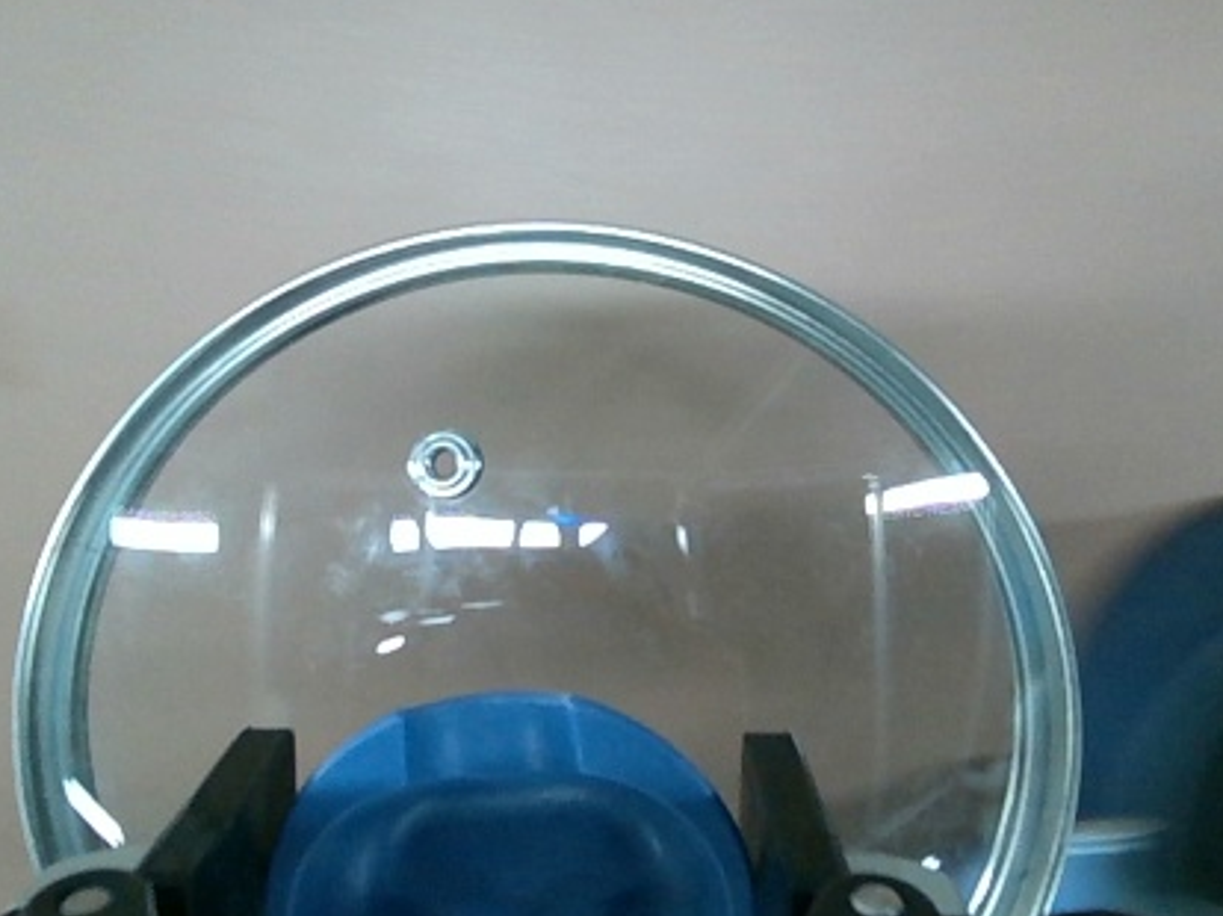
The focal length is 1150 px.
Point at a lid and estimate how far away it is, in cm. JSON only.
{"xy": [610, 468], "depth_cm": 34.9}
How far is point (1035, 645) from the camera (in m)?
0.191
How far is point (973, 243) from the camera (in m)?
0.367
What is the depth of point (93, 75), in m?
0.369
